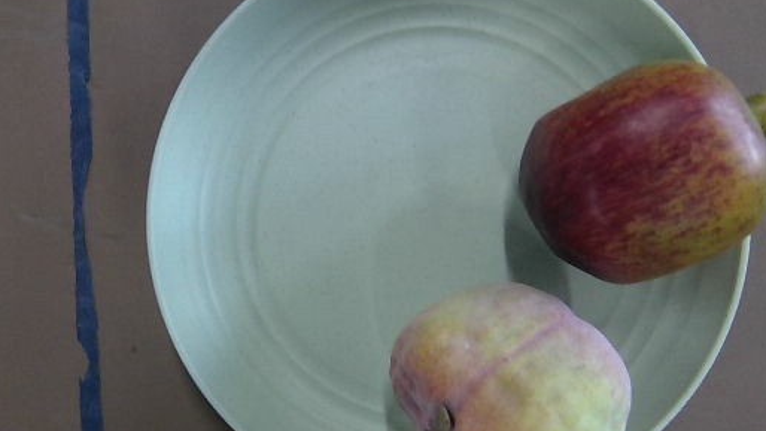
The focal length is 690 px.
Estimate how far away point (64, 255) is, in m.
0.31
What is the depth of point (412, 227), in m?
0.29
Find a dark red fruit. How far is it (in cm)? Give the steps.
Position in the image: (649, 175)
Opposite edges: (615, 76), (707, 260)
Size in pixels = sqrt((707 - 615)^2 + (260 - 76)^2) = 206 px
Actual size: about 6.8 cm
Depth = focal length * actual size / size in pixels = 690 * 6.8 / 206 = 22.8 cm
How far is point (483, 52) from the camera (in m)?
0.29
